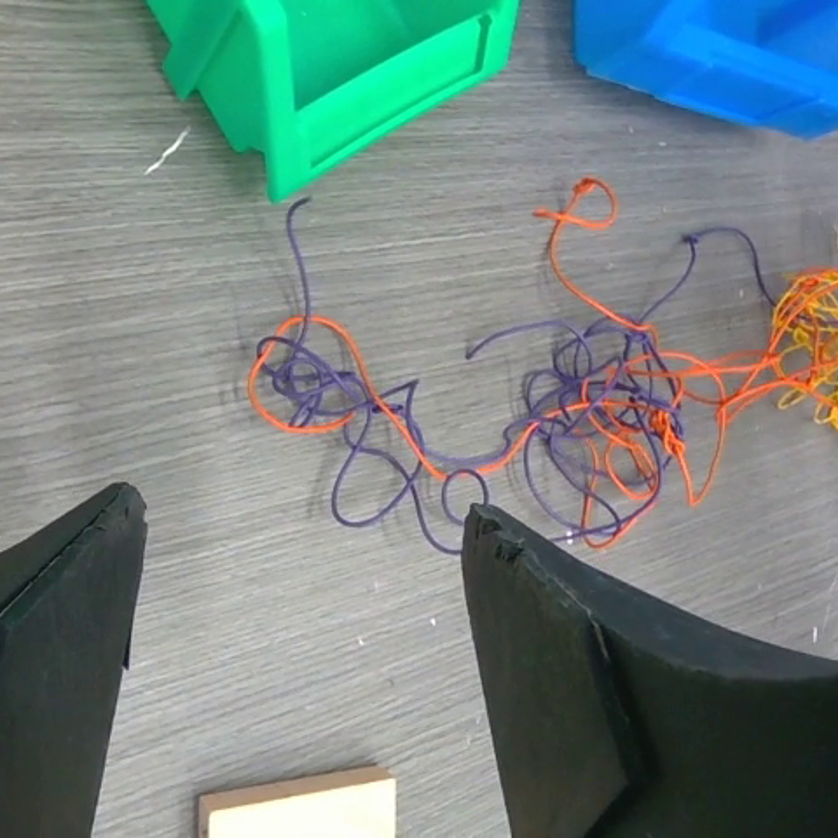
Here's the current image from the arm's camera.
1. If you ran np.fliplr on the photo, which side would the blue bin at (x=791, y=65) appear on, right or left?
left
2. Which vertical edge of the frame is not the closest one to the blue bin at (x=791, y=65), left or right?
left
